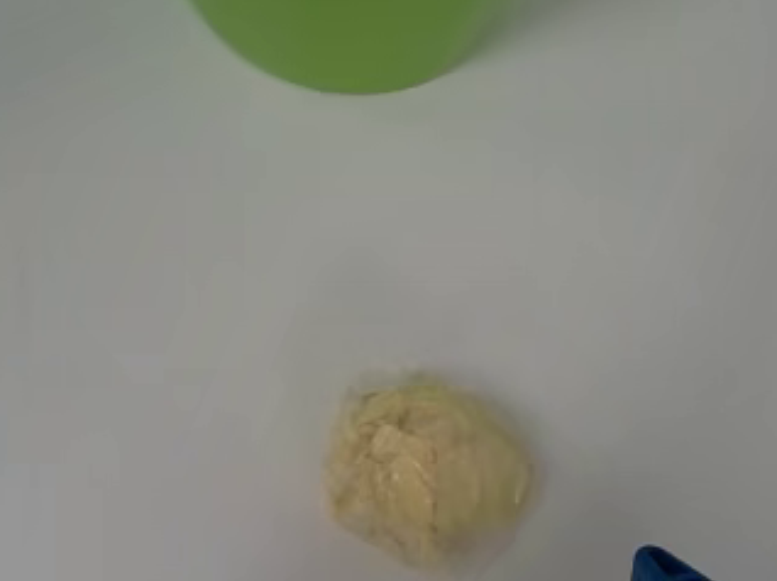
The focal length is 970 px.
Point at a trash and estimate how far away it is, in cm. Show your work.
Location: (428, 474)
Endpoints: (334, 425), (520, 517)
Size in the image = sqrt((520 - 334)^2 + (517 - 425)^2) = 208 px
True size ≈ 6.7 cm
Depth = focal length * true size / size in the image = 970 * 6.7 / 208 = 31.2 cm
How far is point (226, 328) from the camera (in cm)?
36.1
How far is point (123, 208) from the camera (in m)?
0.37
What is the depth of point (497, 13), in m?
0.39
